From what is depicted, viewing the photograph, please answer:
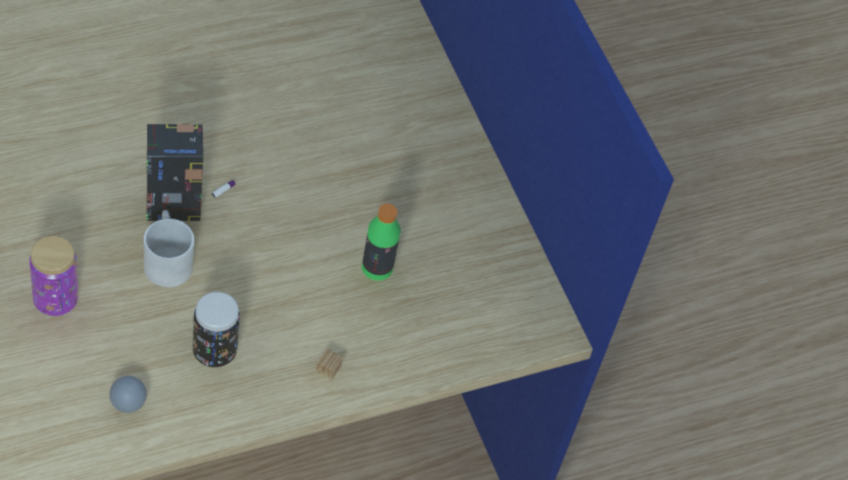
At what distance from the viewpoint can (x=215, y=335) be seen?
2720mm

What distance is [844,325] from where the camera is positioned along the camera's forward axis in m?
3.835

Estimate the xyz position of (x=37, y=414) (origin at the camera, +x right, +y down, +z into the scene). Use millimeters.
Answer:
(-587, 265, 2715)

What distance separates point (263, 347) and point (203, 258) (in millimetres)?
195

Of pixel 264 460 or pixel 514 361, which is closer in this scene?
pixel 514 361

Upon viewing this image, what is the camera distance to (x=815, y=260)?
12.886ft

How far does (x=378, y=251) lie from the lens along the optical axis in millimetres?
2873

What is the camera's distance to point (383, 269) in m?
2.914

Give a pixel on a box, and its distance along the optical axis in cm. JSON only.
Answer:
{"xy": [174, 171], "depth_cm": 284.7}

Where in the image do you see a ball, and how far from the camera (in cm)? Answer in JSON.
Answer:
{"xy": [128, 394], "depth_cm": 269.5}

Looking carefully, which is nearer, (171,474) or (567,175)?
(567,175)

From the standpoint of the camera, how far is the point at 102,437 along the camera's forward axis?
2.706m

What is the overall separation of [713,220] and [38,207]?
1.632m

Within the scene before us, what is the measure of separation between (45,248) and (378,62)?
0.766 m

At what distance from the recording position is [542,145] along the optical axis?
291.9 centimetres

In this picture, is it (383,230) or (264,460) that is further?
(264,460)

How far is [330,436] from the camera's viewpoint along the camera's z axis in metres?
3.516

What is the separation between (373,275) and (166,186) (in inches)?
14.38

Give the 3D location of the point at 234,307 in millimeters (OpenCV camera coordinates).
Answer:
(-289, 103, 2730)
